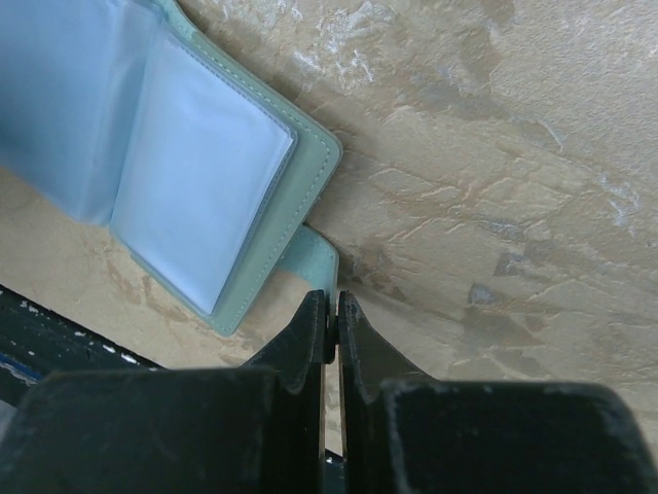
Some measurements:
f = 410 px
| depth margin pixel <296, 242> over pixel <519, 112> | 0.04 m |
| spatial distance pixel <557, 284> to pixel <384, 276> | 0.06 m |
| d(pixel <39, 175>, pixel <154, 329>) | 0.09 m |
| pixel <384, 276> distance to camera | 0.15 m |
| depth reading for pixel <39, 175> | 0.17 m |
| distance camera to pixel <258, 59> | 0.13 m |
